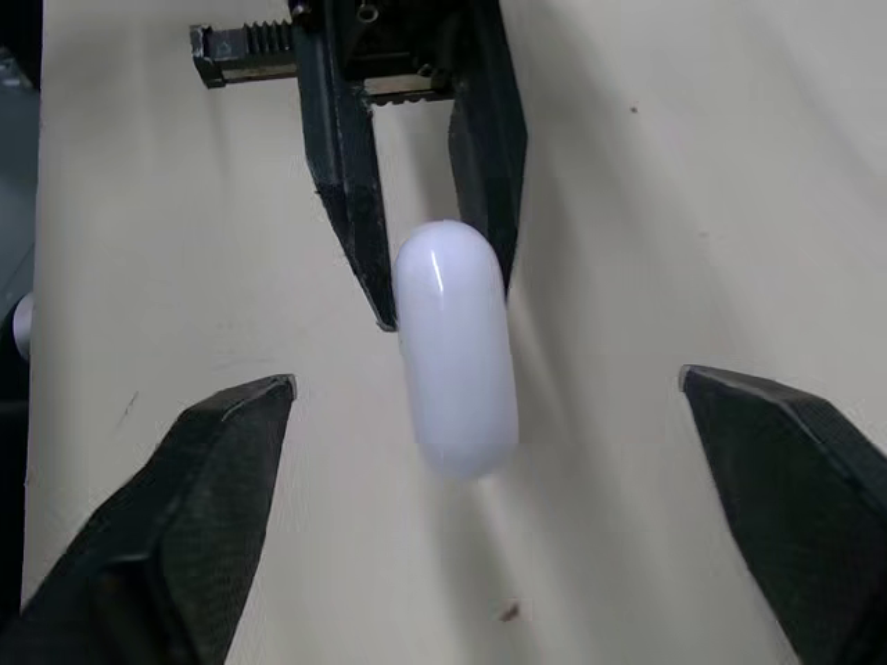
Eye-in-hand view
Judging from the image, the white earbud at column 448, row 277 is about 4.6 centimeters long.
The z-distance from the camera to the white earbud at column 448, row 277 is 9.2 centimeters.
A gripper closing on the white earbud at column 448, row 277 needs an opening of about 1.9 centimeters.
